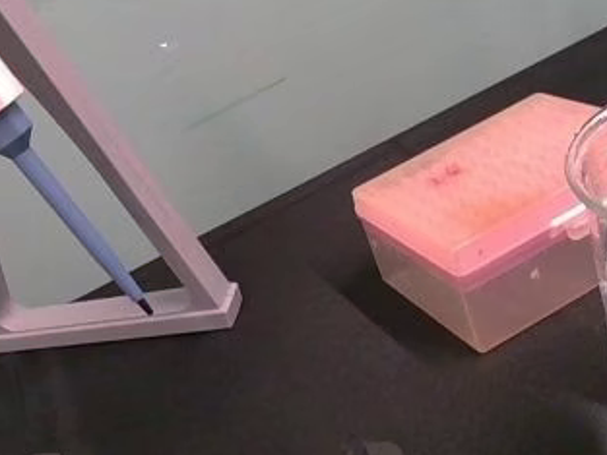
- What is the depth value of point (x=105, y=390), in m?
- 0.381 m
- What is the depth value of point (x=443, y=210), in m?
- 0.311 m
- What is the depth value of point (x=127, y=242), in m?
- 0.725 m
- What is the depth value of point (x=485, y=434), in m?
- 0.300 m
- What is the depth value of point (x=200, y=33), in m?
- 0.696 m
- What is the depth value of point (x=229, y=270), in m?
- 0.428 m
